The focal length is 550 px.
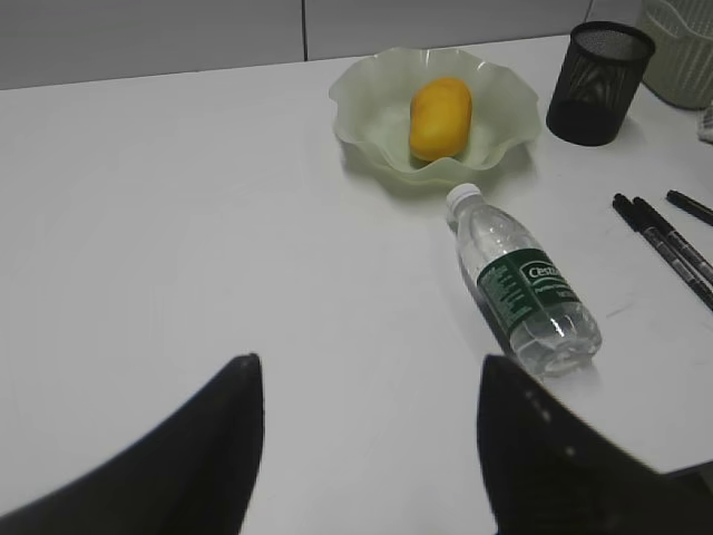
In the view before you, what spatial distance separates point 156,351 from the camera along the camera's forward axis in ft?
1.330

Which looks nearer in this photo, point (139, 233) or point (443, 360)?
point (443, 360)

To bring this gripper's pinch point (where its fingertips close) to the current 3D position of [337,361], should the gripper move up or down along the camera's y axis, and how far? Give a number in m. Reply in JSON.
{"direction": "down", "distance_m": 0.052}

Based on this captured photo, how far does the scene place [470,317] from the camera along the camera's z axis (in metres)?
0.431

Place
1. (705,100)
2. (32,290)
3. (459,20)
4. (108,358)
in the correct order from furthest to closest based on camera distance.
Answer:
(459,20) > (705,100) > (32,290) > (108,358)

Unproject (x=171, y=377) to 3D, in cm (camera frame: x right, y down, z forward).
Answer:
(-13.2, 9.2, 39.1)

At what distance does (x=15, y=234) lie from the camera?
1.591 ft

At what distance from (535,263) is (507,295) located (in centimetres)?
3.3

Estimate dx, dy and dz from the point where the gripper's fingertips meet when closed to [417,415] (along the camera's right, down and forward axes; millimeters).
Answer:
(39, 83, 254)

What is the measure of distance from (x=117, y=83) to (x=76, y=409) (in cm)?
42.7

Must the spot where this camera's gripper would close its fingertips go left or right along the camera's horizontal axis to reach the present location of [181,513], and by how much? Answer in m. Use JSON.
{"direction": "left", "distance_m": 0.025}

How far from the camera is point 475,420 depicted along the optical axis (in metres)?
0.373

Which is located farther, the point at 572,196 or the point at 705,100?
the point at 705,100

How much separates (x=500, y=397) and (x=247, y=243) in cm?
40.1

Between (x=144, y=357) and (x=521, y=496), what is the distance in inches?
14.25

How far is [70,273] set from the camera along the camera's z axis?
1.493 ft

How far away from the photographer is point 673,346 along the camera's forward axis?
1.372ft

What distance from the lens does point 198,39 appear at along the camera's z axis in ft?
2.149

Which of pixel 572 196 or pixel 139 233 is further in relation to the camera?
pixel 572 196

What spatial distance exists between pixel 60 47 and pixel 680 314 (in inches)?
26.75

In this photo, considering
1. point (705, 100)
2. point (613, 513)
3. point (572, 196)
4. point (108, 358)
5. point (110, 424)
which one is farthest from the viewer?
point (705, 100)

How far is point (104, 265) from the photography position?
0.461m

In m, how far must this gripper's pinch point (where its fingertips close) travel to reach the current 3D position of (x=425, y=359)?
0.293

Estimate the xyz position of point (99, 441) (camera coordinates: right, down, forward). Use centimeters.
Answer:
(-16.7, 12.6, 35.9)

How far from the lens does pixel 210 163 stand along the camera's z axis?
0.557 metres

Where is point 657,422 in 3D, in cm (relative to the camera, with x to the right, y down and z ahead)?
(20.5, 11.9, 37.6)

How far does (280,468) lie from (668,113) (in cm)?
57.8
